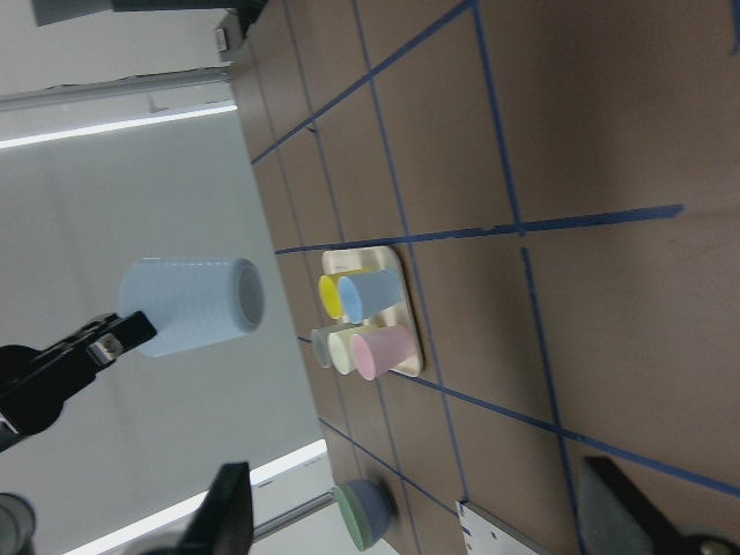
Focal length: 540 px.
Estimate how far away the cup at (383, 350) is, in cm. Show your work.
Physical span: about 8.7 cm
Endpoints: (354, 360), (413, 341)
Span in pixels = sqrt((413 - 354)^2 + (360 - 341)^2) = 62 px
Distance = focal length * physical span / span in pixels = 540 * 8.7 / 62 = 75.8 cm
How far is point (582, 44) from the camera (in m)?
0.414
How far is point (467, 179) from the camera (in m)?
0.559
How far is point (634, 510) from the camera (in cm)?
11.6
